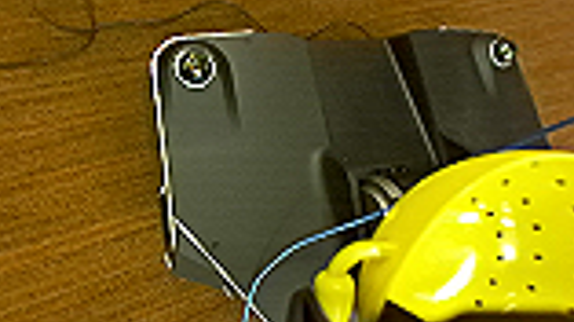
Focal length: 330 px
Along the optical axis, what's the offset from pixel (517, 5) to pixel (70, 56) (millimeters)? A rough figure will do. -388
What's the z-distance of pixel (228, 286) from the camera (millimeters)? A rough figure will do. 390
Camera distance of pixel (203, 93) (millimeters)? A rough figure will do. 435
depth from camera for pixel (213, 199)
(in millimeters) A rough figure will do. 403
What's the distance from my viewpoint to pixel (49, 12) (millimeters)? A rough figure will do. 665
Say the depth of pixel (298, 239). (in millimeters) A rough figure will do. 413
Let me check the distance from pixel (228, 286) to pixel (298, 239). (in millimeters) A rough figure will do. 100
